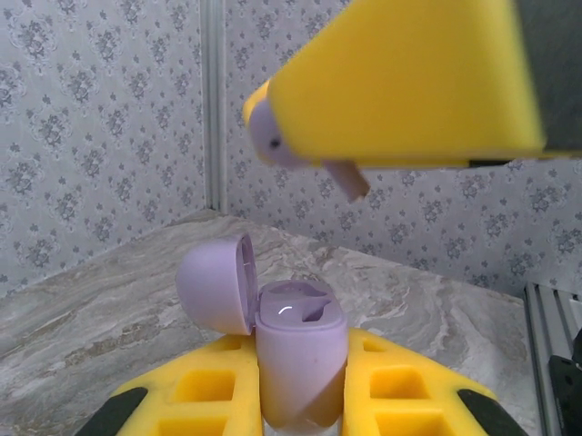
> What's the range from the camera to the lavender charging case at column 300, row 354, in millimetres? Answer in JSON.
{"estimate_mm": 69}
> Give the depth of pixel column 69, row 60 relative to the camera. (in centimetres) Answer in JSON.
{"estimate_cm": 55.9}
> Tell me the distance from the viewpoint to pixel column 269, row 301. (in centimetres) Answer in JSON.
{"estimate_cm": 8.0}
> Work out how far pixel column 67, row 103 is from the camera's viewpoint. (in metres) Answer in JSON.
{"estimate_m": 0.572}
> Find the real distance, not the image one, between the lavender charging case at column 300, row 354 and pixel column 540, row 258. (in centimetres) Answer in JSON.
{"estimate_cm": 73.7}
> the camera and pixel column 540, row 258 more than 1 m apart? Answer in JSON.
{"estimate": false}
